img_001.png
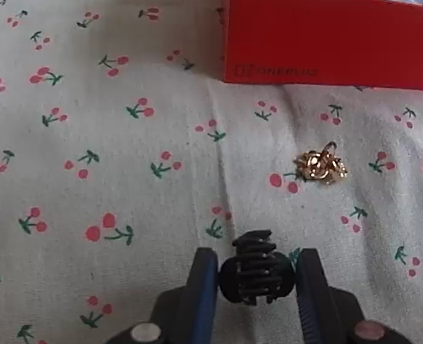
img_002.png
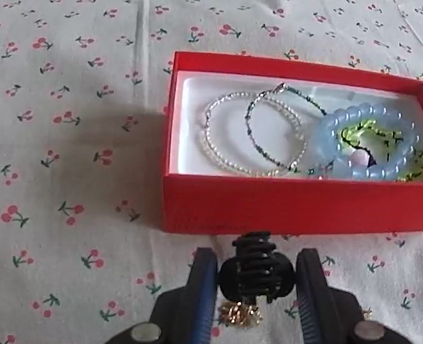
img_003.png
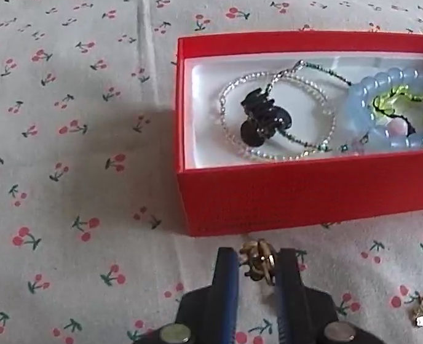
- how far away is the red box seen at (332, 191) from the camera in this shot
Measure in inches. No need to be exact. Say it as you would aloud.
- six inches
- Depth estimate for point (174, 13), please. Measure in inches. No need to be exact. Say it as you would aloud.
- eleven inches
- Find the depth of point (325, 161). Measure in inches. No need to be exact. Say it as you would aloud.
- six inches
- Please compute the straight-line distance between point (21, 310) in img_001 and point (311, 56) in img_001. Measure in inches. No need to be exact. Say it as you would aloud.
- six inches
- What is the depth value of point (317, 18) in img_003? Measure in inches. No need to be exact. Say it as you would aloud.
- eleven inches
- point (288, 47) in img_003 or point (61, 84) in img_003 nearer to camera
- point (288, 47) in img_003
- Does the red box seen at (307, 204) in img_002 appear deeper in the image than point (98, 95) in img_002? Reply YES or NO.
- NO
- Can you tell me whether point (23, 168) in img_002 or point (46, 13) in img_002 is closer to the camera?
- point (23, 168) in img_002
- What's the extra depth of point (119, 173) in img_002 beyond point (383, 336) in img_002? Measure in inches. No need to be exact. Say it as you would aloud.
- six inches
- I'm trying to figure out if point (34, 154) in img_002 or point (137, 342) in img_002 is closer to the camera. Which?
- point (137, 342) in img_002
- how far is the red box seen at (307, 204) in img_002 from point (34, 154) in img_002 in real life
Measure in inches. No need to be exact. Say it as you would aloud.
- seven inches
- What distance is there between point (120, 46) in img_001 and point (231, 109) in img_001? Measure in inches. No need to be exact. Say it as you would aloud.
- three inches
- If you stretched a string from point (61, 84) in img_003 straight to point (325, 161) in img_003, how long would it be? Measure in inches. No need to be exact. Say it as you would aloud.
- eight inches
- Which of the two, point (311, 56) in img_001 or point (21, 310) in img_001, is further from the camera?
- point (311, 56) in img_001
